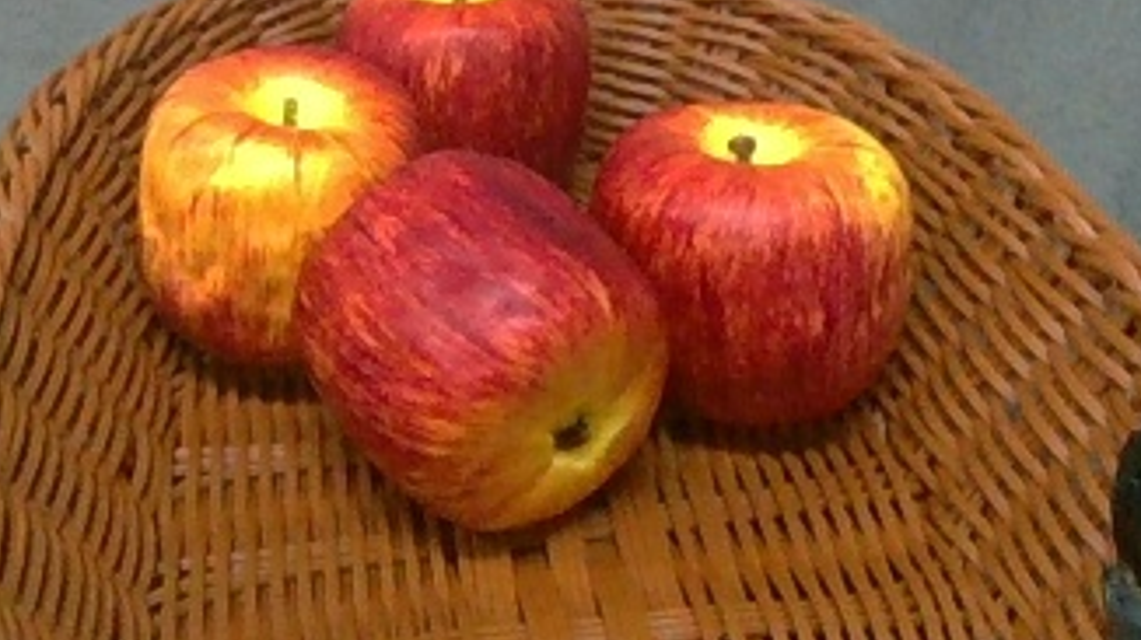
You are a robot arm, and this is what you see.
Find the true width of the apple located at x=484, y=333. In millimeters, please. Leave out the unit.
74
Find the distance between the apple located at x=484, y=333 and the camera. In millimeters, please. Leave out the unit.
254
